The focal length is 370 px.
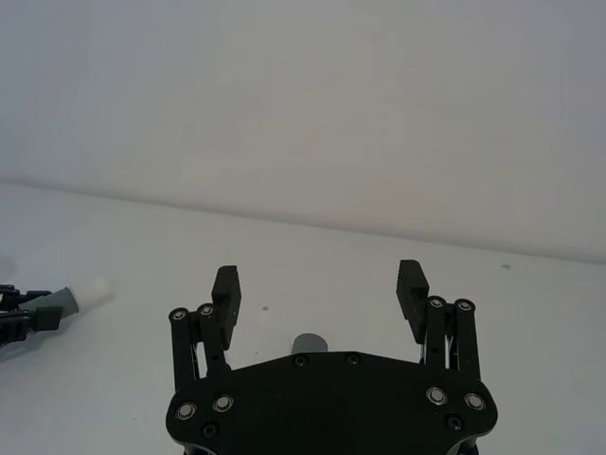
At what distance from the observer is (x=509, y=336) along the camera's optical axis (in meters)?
0.269

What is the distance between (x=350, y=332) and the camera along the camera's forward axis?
0.284 metres

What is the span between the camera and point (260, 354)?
0.272 metres

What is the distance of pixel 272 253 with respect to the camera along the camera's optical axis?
1.274ft

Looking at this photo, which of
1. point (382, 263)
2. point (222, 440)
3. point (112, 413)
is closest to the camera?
point (222, 440)

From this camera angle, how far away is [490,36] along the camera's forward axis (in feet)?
0.978

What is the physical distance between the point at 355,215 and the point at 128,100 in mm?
299

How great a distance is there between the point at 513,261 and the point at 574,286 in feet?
0.166

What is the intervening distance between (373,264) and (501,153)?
154 millimetres

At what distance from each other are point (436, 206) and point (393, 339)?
0.157m

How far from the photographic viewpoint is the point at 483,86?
31.6 cm

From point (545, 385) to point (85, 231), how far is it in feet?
1.520

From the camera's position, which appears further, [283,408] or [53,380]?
[53,380]

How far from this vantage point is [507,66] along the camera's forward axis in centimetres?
30.5

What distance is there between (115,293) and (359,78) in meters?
0.300

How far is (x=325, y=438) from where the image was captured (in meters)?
0.090

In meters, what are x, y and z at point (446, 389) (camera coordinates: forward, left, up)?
(0.102, -0.039, -0.045)

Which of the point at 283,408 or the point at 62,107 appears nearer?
the point at 283,408

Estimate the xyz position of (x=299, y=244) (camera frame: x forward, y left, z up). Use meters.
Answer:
(0.401, 0.005, -0.018)

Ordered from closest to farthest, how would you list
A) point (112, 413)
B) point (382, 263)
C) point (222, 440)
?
1. point (222, 440)
2. point (112, 413)
3. point (382, 263)

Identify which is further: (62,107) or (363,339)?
(62,107)

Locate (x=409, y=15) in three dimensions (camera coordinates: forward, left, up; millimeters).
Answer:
(306, -87, 175)

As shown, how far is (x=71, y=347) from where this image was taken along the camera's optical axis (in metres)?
0.289
